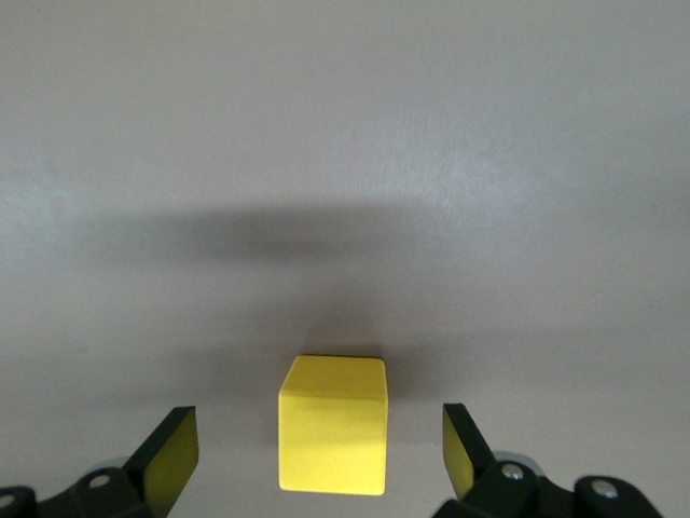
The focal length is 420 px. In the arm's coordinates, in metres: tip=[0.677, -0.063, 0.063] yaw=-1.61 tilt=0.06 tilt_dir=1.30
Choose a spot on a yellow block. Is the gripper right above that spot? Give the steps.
Yellow block: pixel (334, 396)
Where the gripper would land: (328, 379)
Gap right in the image ~ 0.003 m
Gap up in the image ~ -0.004 m
Image right, in the arm's axes = (cos(yaw), sin(yaw)) = (cos(-1.61), sin(-1.61)) = (-0.039, -0.999)
Image up, in the arm's axes = (-sin(yaw), cos(yaw)) = (0.999, -0.039)
Move = gap right * image right + gap up * image up = 0.003 * (-0.039, -0.999) + (-0.004) * (0.999, -0.039) = (-0.004, -0.003) m
Target = tip + move = (0.677, -0.063) + (-0.004, -0.003) = (0.673, -0.066) m
Distance to move = sqrt((-0.004)**2 + (-0.003)**2) = 0.005 m
Lined up (within 0.02 m)? 0.005 < 0.02, so yes
